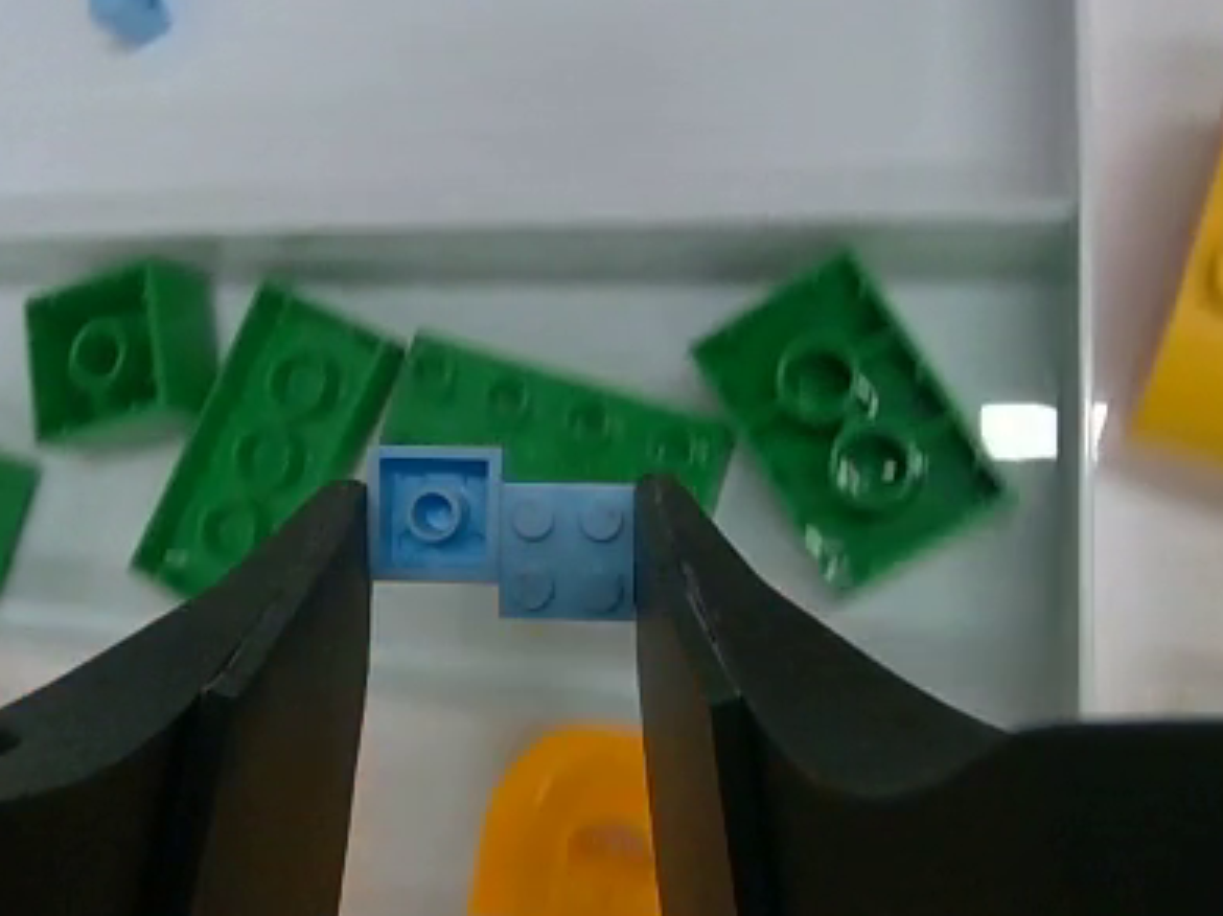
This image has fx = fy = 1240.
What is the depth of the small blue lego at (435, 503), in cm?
14.5
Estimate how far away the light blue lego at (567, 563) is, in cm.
14.7
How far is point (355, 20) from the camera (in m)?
0.267
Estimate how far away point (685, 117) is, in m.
0.238
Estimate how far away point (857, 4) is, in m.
0.232
